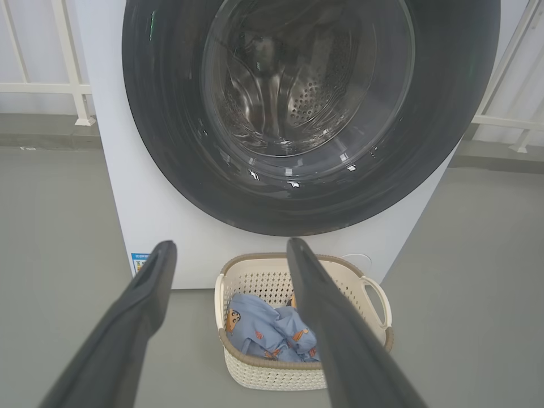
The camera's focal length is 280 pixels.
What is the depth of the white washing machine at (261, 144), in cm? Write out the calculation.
True size: about 51.3 cm
Endpoints: (103, 144), (455, 144)
Size in pixels = 455 - 103 = 352 px
Depth = focal length * true size / size in pixels = 280 * 51.3 / 352 = 40.8 cm
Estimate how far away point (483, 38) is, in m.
0.325
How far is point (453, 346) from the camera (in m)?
0.556
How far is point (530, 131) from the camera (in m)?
1.296
